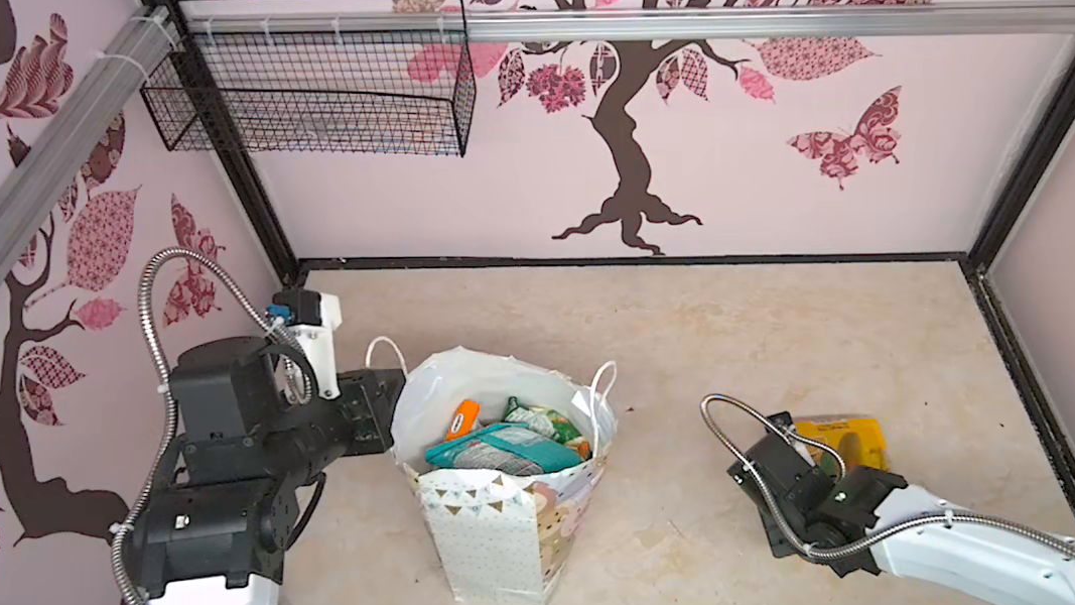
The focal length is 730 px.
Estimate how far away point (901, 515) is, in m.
0.583
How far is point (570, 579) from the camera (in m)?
0.894
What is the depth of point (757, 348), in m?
1.118
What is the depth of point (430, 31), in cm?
92.4
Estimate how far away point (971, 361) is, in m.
1.112
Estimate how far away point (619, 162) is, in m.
1.148
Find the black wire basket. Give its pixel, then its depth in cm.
(254, 92), 122.8 cm
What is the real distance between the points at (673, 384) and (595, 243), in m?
0.307
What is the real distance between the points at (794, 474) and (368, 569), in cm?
54.6
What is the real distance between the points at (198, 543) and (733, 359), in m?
0.799
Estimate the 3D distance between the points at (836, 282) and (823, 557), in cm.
67.7
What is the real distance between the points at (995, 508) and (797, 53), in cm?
66.7
